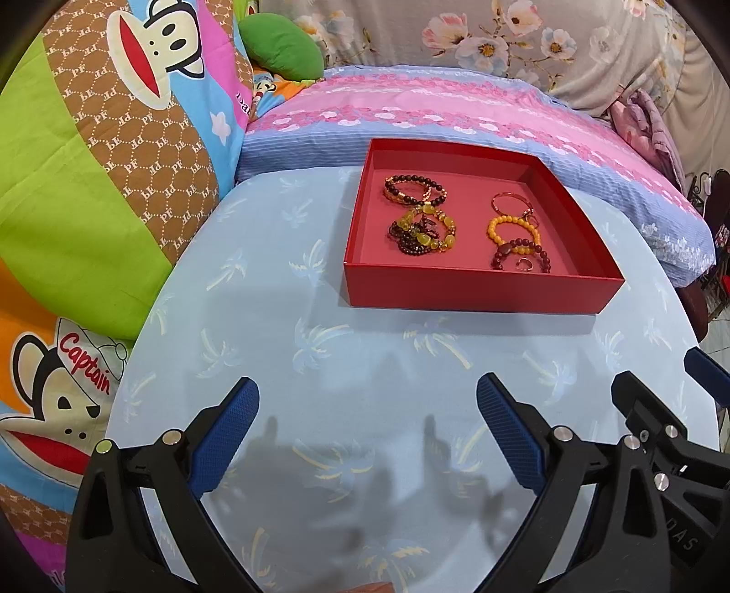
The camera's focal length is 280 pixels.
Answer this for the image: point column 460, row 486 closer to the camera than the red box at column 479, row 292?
Yes.
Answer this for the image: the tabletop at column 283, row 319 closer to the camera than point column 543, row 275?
No.
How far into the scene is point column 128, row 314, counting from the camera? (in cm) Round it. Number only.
22
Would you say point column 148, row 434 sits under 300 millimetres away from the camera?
Yes.
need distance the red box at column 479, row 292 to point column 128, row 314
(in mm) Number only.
334
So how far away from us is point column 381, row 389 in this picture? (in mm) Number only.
182
